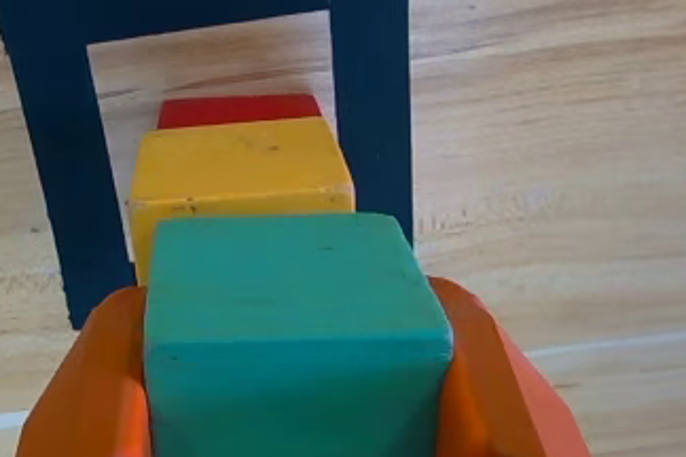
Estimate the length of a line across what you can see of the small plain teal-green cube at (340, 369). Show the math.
Actual size ≈ 4.0 cm
Endpoints: (147, 376), (447, 366)
Size in pixels = √((447 − 147)² + (376 − 366)²) = 300 px
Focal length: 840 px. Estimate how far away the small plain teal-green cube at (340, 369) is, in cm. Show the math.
Distance = focal length × actual size ÷ size in pixels = 840 × 4.0 ÷ 300 = 11.2 cm
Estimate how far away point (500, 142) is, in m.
0.227
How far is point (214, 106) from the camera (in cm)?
21.4
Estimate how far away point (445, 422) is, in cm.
11.2
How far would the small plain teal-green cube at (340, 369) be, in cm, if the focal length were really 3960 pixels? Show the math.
Distance = focal length × actual size ÷ size in pixels = 3960 × 4.0 ÷ 300 = 52.8 cm
